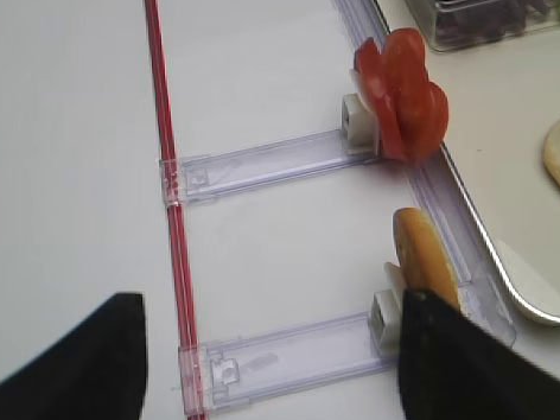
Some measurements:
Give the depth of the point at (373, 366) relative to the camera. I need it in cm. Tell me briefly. The point at (373, 366) sits 33.3 cm from the camera.
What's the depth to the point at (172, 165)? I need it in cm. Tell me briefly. The point at (172, 165) sits 42.3 cm from the camera.
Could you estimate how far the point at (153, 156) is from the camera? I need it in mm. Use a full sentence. From the viewpoint of this photo, the point at (153, 156) is 430 mm away.
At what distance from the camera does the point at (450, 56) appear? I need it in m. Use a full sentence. The range from the camera to the point at (450, 56) is 0.454 m.
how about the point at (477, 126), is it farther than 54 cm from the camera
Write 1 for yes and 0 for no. 0
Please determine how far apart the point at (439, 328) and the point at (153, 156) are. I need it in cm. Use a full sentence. The distance of the point at (439, 328) from the point at (153, 156) is about 35.8 cm.
